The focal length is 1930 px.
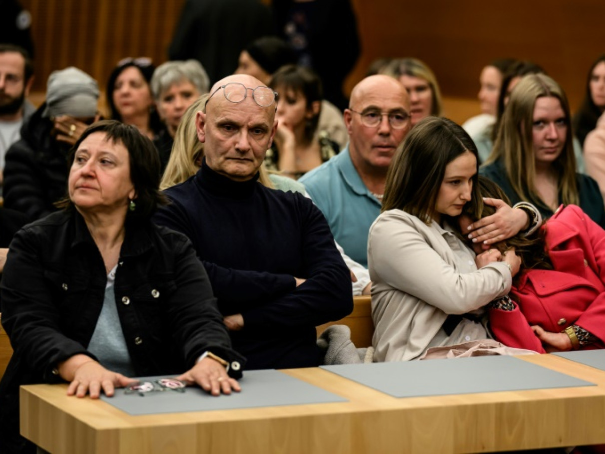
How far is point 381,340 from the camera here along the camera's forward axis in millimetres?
6381

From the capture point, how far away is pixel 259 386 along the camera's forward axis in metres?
5.09

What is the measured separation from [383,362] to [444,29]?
11.2m

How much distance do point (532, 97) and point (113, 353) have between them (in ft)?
11.9

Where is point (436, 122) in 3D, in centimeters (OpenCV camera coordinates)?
(45, -35, 644)

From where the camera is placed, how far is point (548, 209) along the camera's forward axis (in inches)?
332

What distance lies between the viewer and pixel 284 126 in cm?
1045

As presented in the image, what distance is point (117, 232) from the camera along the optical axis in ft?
18.1

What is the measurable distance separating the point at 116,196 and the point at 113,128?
204 millimetres

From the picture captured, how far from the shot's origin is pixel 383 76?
26.7ft

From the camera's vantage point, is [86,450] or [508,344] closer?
[86,450]

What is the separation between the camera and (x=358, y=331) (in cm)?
688

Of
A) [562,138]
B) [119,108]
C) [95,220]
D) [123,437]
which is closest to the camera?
[123,437]

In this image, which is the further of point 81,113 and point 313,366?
point 81,113

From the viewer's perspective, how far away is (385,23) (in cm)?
1742

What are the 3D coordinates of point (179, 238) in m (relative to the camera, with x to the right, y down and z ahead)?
(-0.35, 0.03, 5.58)

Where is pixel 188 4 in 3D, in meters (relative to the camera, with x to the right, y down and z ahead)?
(-0.79, -1.54, 13.40)

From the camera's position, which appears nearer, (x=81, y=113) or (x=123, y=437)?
(x=123, y=437)

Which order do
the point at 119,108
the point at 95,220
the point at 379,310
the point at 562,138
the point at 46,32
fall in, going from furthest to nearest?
the point at 46,32 → the point at 119,108 → the point at 562,138 → the point at 379,310 → the point at 95,220

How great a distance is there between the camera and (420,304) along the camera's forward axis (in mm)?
6284

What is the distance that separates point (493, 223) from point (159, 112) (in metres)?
4.16

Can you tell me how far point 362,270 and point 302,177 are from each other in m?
0.91

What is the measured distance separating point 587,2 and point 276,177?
26.9 feet
